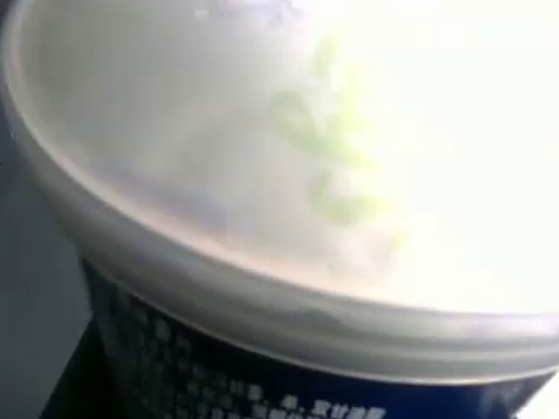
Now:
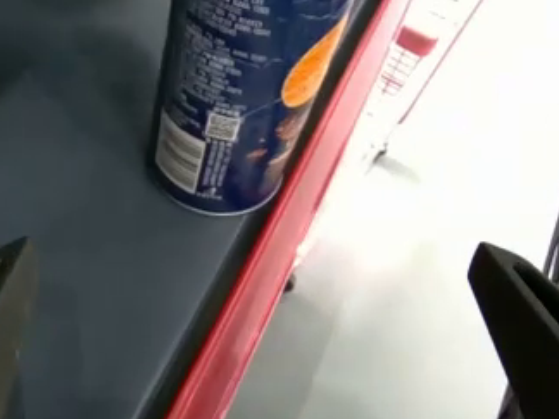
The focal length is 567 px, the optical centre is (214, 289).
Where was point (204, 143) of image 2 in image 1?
out of view
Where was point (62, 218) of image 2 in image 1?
out of view
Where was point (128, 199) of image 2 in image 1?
out of view
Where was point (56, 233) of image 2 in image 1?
out of view
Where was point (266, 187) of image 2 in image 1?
out of view
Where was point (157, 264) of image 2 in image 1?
out of view
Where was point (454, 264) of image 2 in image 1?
hidden
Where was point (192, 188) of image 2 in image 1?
out of view
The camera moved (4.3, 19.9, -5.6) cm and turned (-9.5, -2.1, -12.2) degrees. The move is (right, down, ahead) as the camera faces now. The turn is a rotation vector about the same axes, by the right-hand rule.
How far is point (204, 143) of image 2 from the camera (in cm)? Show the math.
Match in image 1: out of view, so can't triangulate
Estimated depth: about 22.5 cm
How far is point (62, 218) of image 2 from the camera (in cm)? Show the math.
Match in image 1: out of view, so can't triangulate
Estimated depth: about 25.0 cm
